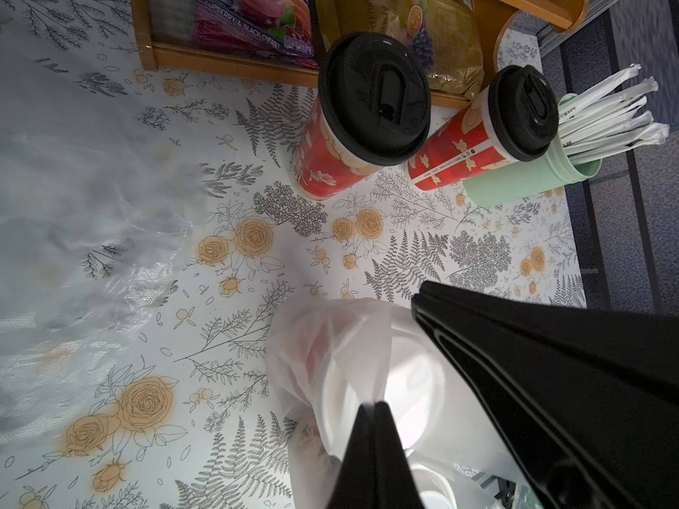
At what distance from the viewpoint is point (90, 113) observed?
0.937 ft

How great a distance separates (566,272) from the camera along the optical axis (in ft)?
1.779

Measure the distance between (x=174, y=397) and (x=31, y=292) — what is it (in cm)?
13.9

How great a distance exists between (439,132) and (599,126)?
222 mm

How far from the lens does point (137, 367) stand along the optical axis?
280 mm

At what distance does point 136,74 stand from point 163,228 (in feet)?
0.475

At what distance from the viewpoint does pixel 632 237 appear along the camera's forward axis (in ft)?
1.717

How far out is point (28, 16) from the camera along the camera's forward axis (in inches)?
10.91

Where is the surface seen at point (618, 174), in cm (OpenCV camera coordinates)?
(57.8, -15.6, 53.3)

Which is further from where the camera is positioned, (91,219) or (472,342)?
(91,219)

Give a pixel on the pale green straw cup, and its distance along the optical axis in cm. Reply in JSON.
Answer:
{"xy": [527, 181], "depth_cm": 36.7}

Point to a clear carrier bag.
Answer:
(332, 366)

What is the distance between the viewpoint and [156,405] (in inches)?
11.11

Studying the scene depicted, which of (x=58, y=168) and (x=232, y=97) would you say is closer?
(x=58, y=168)

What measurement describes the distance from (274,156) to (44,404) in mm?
286

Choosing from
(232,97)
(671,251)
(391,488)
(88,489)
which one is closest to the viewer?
(391,488)

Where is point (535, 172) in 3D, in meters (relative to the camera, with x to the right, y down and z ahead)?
(0.259, -0.102, 0.351)

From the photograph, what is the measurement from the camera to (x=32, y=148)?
26.9 cm

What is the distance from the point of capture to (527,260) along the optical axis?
0.499m
